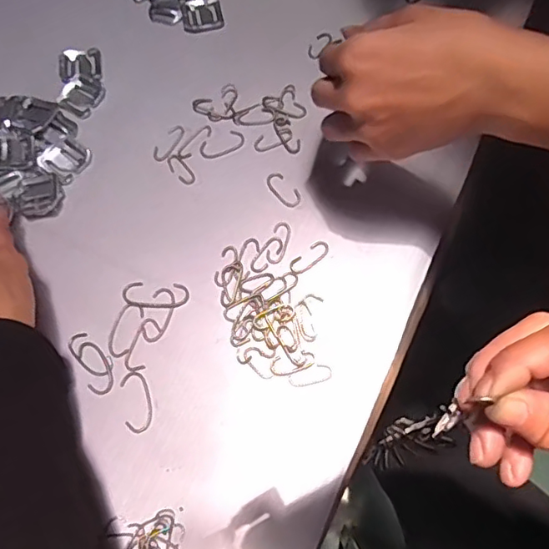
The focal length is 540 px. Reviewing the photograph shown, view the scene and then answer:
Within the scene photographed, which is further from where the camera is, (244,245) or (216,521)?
(244,245)

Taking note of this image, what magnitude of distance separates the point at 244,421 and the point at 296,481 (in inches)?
2.02

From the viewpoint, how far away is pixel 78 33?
47.7 centimetres

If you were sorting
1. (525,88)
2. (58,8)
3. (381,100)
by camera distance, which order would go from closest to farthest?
(525,88) → (381,100) → (58,8)

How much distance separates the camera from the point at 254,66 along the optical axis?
0.459 m

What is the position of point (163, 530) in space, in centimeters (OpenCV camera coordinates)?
(-7.0, 16.3, 34.6)

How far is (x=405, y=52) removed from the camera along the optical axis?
0.272 m

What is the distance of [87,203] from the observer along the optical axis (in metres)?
0.428

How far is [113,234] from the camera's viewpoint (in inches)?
16.41

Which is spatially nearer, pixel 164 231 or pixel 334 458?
pixel 334 458

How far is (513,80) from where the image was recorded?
0.828 ft

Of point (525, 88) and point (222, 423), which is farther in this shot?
point (222, 423)

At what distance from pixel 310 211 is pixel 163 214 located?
0.371 ft

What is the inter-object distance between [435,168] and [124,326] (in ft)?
0.850

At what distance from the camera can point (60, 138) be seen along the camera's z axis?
0.442 metres

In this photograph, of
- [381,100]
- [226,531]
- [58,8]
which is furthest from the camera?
[58,8]

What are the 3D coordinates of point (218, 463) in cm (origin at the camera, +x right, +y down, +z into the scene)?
(-3.7, 12.4, 35.7)

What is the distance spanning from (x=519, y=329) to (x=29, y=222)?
1.175 feet

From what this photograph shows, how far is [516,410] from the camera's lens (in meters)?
0.202

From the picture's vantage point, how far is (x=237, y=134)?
1.434ft

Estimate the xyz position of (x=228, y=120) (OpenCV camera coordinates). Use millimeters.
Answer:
(-37, -125, 442)

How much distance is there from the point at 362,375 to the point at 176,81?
0.937ft

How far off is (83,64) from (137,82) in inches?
1.97
